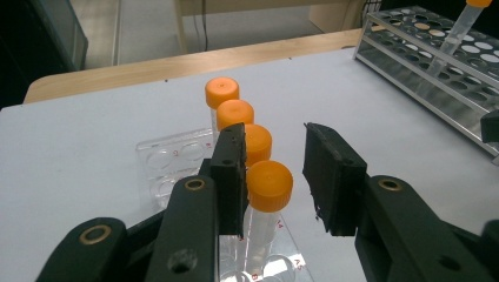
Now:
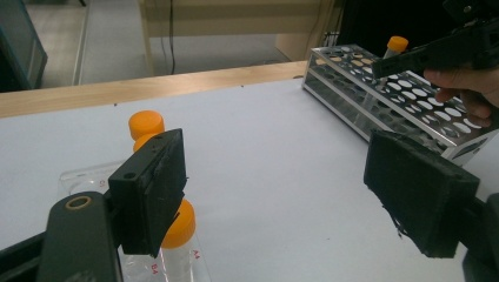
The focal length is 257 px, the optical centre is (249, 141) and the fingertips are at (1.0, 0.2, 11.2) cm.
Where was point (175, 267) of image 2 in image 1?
[260, 233]
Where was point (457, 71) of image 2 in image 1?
out of view
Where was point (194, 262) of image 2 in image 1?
[278, 231]
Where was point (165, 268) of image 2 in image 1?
[250, 232]
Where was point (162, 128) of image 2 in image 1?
[238, 96]
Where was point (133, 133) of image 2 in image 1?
[210, 101]
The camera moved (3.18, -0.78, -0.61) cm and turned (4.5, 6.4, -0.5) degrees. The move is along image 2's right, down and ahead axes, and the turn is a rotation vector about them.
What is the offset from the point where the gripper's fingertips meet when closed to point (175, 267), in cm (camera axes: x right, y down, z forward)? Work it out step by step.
Same point in image 1: (260, 233)
Lens distortion: small
Without the rotation = (260, 233) rotated by (-4.5, -6.4, 0.5) degrees = (230, 257)
Disparity in x = 230 - 175 = 55 px
Pixels from centre = 230 - 249 = -19 px
Depth = (focal length × move right - pixels from centre × move ahead) / disparity = (257 × 3.18 - (-19) × (-0.61)) / 55 = (817.26 - 11.59) / 55 = 805.67 / 55 = 14.6 cm
Right of the camera = (x - centre x) × depth / focal length = (175 - 249) × 14.6 / 257 = -4.2 cm
Down from the camera = (y - centre y) × depth / focal length = (267 - 141) × 14.6 / 257 = 7.2 cm
From the fingertips = (right, down, depth) - fingertips = (-4.2, 7.2, 14.6) - (1.0, 0.2, 11.2) = (-5.2, 7.0, 3.4) cm
Between the fingers? no
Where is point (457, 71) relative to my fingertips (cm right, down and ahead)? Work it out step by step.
Same point in image 1: out of view, so can't triangulate
Depth by eye ≈ 26.0 cm
Right of the camera ≈ 21.3 cm
Down from the camera ≈ -7.2 cm
From the fingertips = (right, down, depth) - fingertips = (21.3, -7.2, 26.0) - (1.0, 0.2, 11.2) = (20.3, -7.4, 14.8) cm
Between the fingers? no
